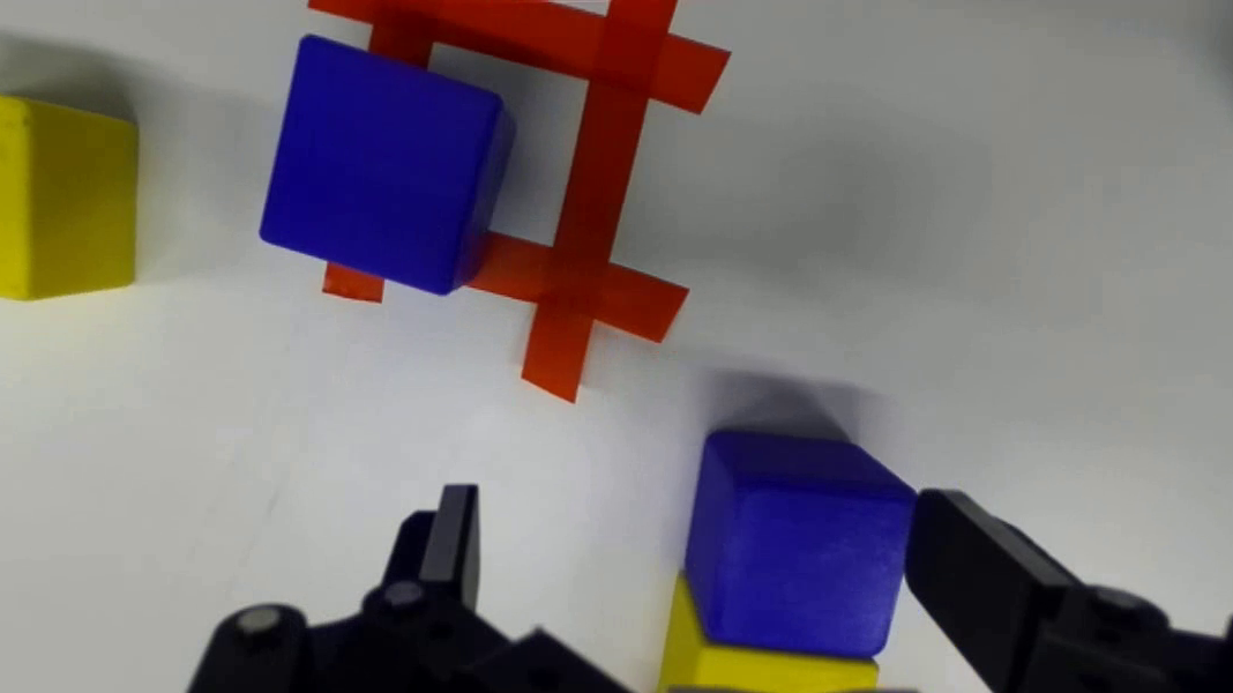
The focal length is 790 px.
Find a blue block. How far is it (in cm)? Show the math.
Position in the image: (396, 136)
Endpoints: (356, 269), (415, 67)
Size in pixels = sqrt((415 - 356)^2 + (269 - 67)^2) = 210 px
Actual size: about 4.9 cm
Distance from the camera = focal length * actual size / size in pixels = 790 * 4.9 / 210 = 18.4 cm
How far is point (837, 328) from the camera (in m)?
0.243
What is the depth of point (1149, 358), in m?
0.241
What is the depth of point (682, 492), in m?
0.258
